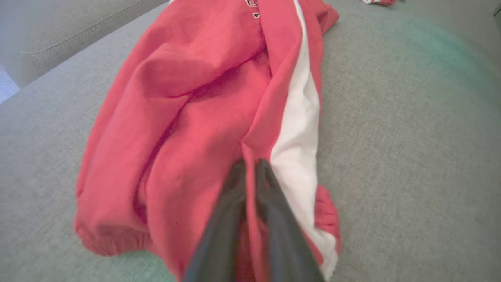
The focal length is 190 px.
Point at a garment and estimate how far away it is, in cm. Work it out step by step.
Location: (188, 117)
Edges: (88, 141), (317, 141)
Apparent size = 317 - 88 = 229 px
Actual size ~ 13.2 cm
Distance = focal length * actual size / apparent size = 190 * 13.2 / 229 = 11.0 cm
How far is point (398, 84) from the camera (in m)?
0.166
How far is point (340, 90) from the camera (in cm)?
15.8
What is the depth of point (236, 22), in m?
0.135
